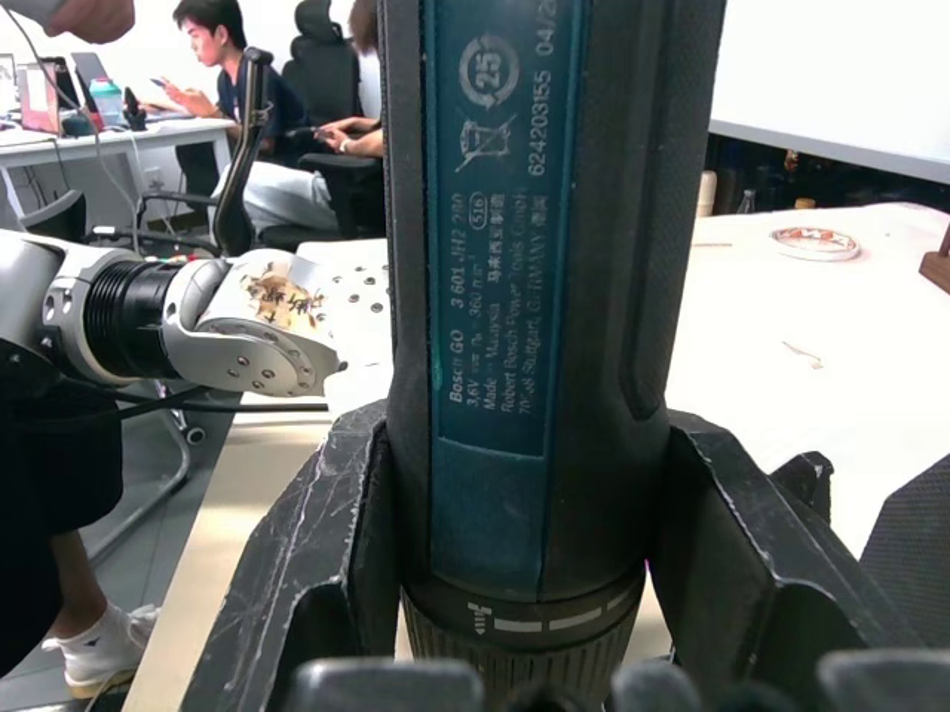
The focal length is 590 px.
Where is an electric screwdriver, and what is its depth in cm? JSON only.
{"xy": [545, 166], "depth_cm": 5.7}
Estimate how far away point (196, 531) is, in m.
0.269
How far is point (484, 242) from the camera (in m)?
0.060
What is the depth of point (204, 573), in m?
0.251
